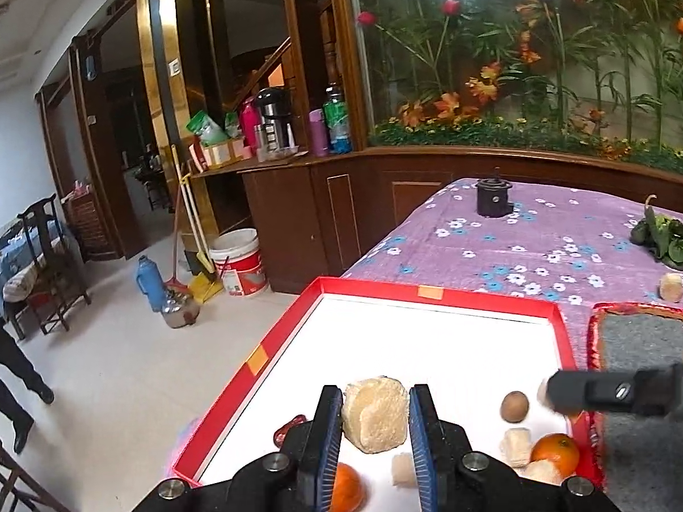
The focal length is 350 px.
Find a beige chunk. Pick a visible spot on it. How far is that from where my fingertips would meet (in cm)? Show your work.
Where the fingertips would meet: at (373, 396), depth ≈ 13.1 cm
Beige chunk: at (374, 413), depth ≈ 11.1 cm
Ahead = object depth - fingertip depth = 11.1 - 13.1 = -2.0 cm
Right of the fingertips ≈ 0.0 cm
Down from the fingertips ≈ 0.1 cm
Total distance = sqrt(ahead^2 + right^2 + down^2) = sqrt((-2.0)^2 + 0.0^2 + 0.1^2) = 2.0 cm
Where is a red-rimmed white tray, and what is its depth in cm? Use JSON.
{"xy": [475, 346], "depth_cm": 31.3}
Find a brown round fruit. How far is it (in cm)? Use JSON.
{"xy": [515, 405], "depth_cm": 23.1}
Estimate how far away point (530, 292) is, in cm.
39.0
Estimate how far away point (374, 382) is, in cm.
11.8
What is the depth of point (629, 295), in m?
0.358
